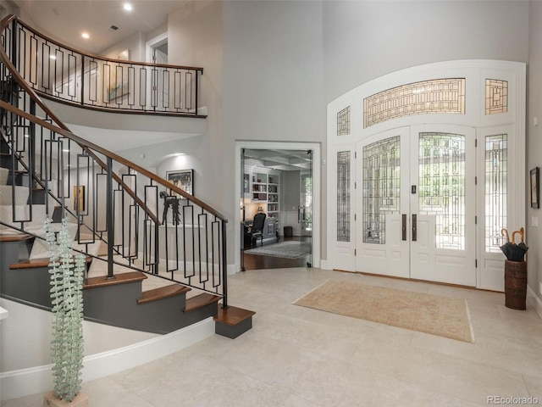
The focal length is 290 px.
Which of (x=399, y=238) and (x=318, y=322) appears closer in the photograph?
(x=318, y=322)

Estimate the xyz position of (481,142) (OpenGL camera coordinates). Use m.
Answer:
(3.25, 0.94, -4.42)

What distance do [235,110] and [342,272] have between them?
3.72 meters

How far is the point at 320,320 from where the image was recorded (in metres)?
3.30

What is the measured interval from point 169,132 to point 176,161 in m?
0.83

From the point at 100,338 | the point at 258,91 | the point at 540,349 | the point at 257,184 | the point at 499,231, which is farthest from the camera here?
the point at 257,184

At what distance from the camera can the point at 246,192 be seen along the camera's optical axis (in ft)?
31.9

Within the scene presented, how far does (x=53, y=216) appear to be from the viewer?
312 centimetres

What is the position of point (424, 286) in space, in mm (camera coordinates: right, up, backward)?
(2490, -1338, -4633)

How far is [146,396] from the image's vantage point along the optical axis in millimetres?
1977

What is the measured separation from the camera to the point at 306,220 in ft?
28.4

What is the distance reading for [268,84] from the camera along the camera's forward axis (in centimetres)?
557

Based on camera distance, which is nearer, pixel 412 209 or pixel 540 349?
pixel 540 349

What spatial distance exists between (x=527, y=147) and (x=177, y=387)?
523 cm

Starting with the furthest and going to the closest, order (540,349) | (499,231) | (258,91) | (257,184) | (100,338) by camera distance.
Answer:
(257,184)
(258,91)
(499,231)
(540,349)
(100,338)

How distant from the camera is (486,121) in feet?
14.4

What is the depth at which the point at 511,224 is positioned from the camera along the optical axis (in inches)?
164

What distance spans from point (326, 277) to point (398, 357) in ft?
8.55

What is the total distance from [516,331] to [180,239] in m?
5.24

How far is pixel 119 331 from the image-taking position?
7.43 ft

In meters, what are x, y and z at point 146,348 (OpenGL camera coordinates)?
(-1.05, -1.22, -2.39)

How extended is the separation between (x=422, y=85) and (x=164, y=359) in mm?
5378

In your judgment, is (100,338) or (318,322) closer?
(100,338)
